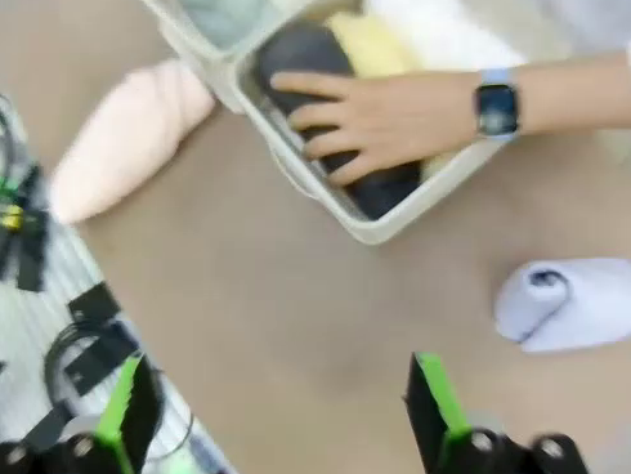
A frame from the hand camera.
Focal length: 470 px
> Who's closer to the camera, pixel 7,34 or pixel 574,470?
pixel 574,470
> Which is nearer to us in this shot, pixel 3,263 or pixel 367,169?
pixel 367,169
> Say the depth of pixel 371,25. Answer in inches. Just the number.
18.3
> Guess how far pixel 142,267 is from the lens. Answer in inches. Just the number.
22.1
